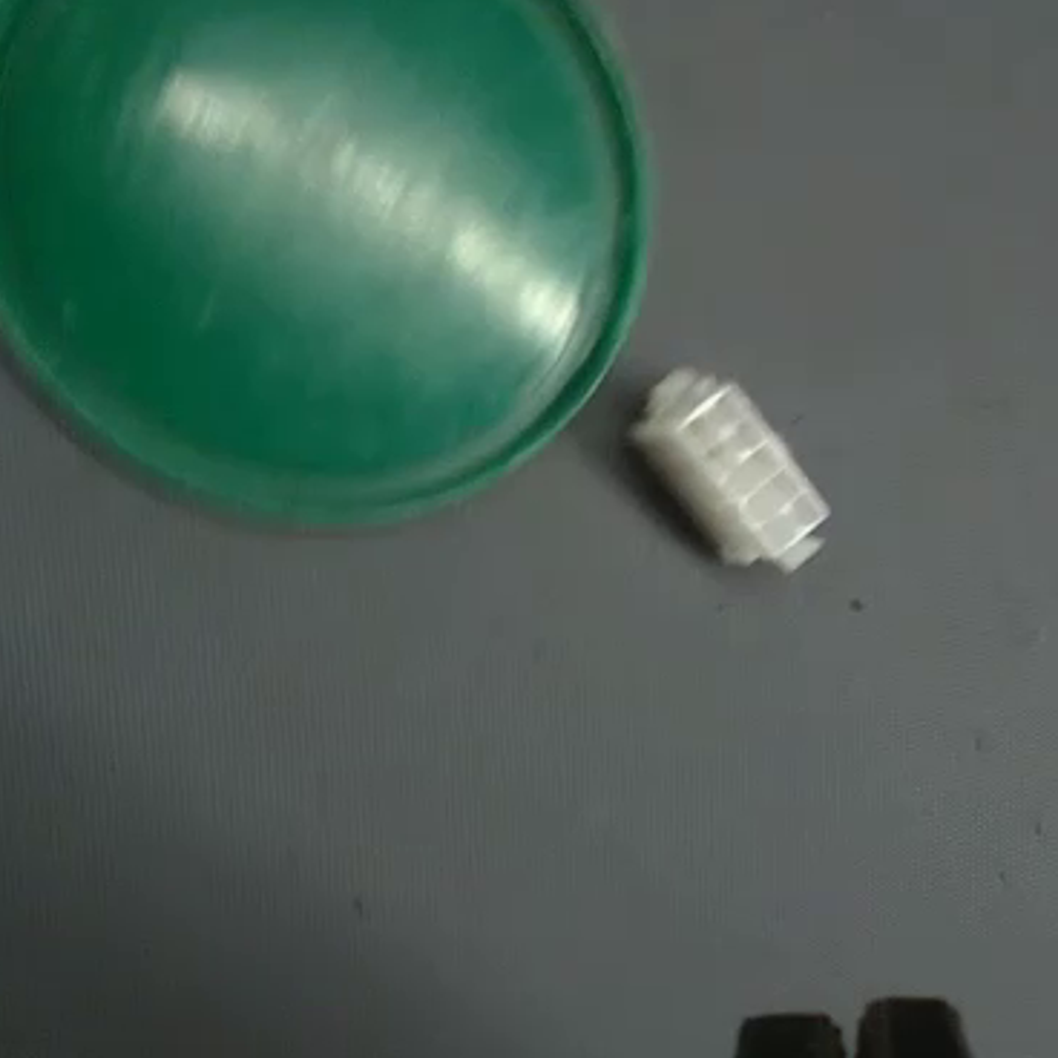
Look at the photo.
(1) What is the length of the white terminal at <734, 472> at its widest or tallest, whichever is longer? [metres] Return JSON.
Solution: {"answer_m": 0.032}
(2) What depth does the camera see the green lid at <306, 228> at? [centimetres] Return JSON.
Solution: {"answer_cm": 22.9}
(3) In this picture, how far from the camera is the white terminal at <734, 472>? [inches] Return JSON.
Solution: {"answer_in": 9.1}
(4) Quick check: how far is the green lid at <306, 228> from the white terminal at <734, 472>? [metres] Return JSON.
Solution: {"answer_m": 0.064}
